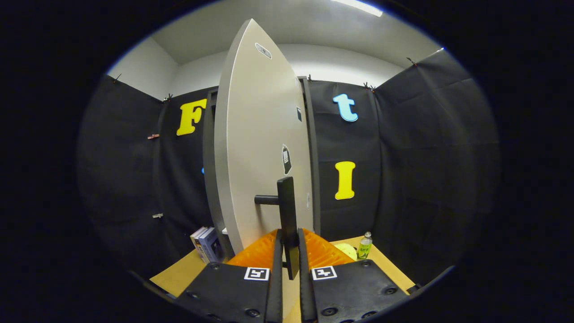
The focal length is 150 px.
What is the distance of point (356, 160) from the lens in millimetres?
868

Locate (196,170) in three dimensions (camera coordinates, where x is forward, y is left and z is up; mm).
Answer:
(803, 601, -21)

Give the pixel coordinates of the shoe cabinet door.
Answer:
(255, 148)

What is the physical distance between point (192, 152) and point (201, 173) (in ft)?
0.58

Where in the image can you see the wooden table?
(180, 273)

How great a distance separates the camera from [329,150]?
861mm

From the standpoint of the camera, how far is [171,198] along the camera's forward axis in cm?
73.4

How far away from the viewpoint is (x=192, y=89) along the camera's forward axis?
862mm

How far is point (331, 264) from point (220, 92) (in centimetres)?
16.5

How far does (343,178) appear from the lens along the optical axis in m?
0.87

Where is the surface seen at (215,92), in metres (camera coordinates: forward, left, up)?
(0.452, 0.296, 0.337)

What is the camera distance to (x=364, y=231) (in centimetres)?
87.2

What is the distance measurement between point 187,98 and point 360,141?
1.34 metres

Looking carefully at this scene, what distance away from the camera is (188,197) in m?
0.77

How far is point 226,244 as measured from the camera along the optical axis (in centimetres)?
43.9

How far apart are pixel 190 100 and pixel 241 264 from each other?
123.6 centimetres
